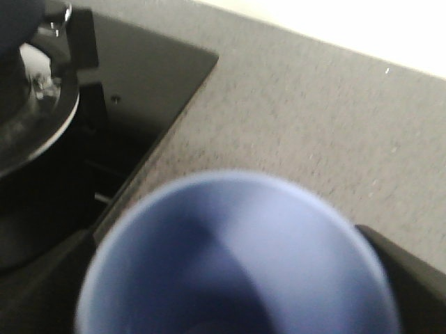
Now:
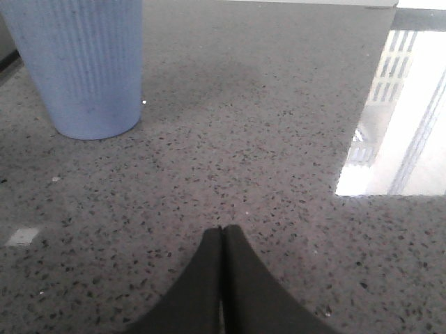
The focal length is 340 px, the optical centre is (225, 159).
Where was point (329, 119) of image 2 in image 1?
out of view
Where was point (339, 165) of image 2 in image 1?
out of view
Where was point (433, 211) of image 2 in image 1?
out of view
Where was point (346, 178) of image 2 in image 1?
out of view
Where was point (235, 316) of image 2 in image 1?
on the gripper
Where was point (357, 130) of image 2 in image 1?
out of view
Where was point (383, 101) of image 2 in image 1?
out of view
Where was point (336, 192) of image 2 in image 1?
out of view
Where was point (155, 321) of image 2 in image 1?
on the gripper
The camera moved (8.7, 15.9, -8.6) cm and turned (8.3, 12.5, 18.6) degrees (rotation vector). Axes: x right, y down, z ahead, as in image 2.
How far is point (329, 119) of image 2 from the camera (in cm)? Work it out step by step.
In image 1: out of view, so can't triangulate
Estimated depth: about 25.8 cm
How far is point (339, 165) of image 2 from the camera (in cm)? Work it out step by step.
In image 1: out of view, so can't triangulate
Estimated depth: about 21.3 cm
